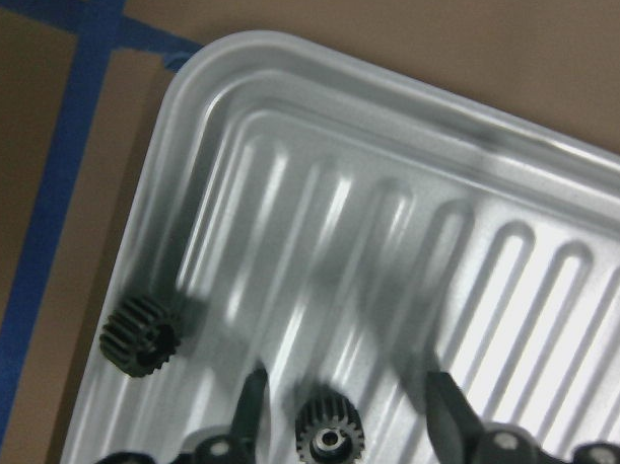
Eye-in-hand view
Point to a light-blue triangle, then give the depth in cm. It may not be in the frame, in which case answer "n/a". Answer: n/a
Tell me the distance from the viewpoint to the spot at pixel 239,79. Measure in cm. Answer: About 13.7 cm.
Give the pixel coordinates of the ribbed metal tray. It may not be in the frame, in which case answer "n/a". Answer: 392,219
